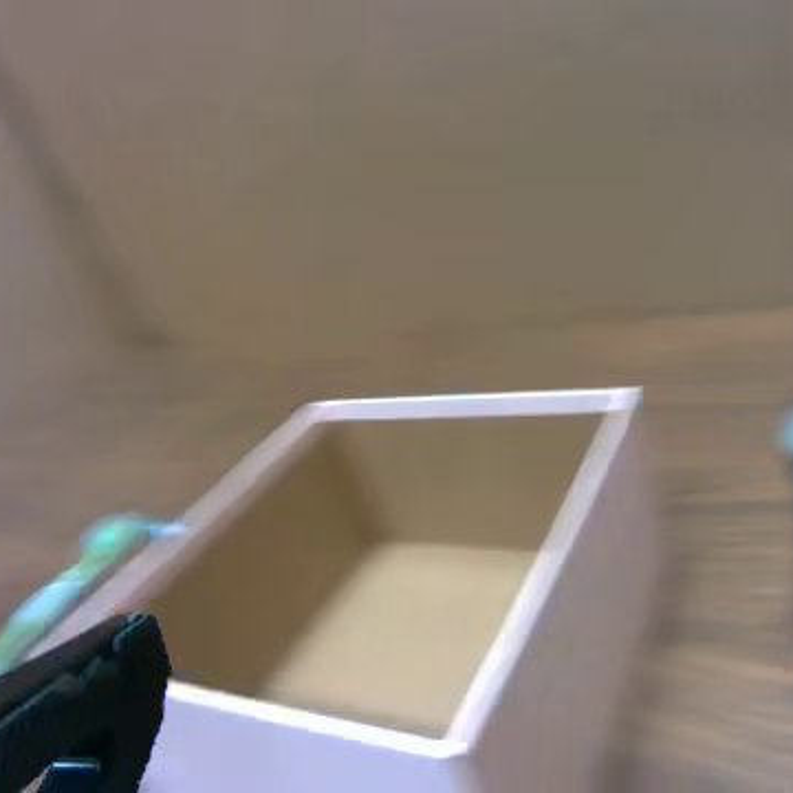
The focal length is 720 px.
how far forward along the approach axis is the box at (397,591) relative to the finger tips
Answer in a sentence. The axial distance from the jaws to the box is 249 mm.
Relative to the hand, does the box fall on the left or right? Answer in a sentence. With the gripper as reference, the box sits to the left.
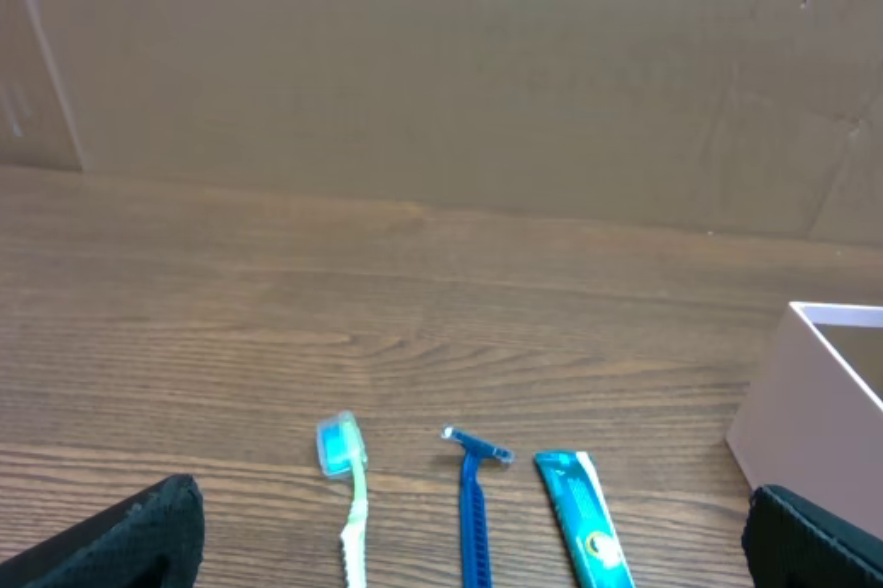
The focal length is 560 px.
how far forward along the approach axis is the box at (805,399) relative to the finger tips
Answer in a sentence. The axial distance from the jaws to the box is 164 mm.
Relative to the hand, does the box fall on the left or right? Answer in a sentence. With the gripper as reference, the box sits to the right.
